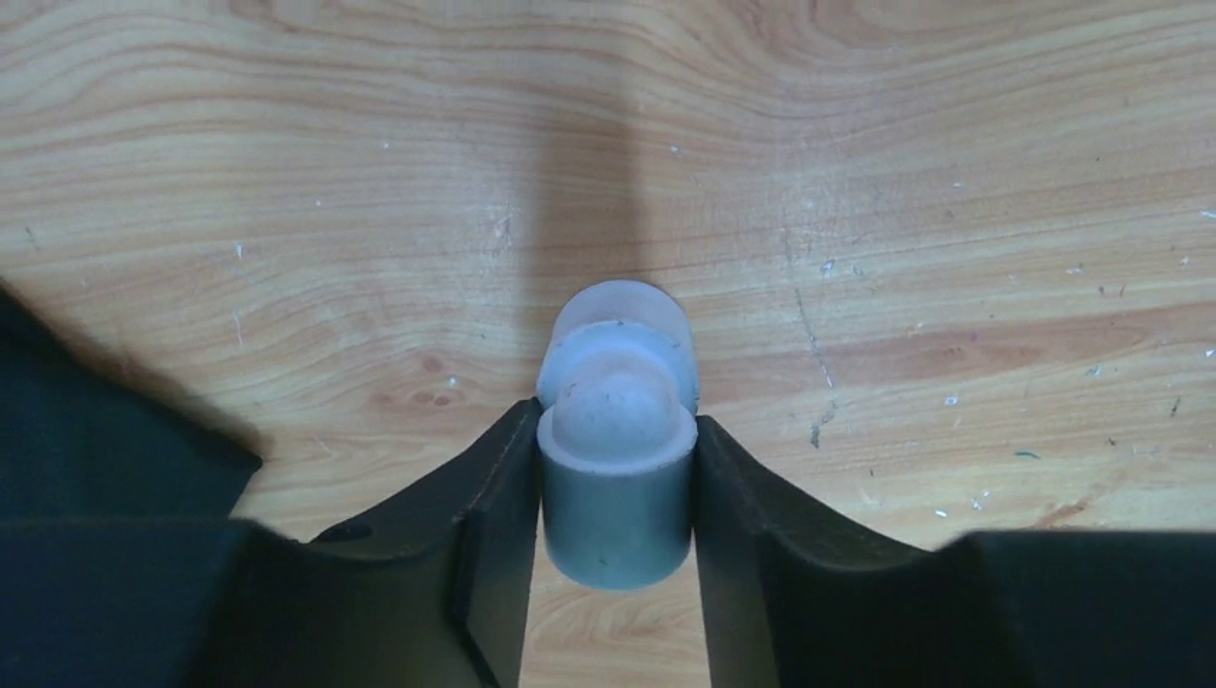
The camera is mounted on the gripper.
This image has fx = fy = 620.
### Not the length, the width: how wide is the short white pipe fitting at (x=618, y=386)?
1.2 inches

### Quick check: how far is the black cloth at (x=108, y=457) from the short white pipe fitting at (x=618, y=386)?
5.7 inches

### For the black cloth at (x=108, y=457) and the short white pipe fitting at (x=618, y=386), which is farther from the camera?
the black cloth

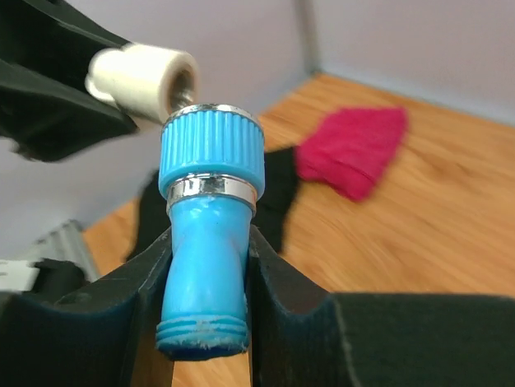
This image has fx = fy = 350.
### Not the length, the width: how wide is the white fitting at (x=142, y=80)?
1.3 inches

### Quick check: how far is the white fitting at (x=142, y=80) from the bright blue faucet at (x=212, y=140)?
2.7 inches

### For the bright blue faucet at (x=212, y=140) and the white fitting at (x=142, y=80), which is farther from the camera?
the white fitting

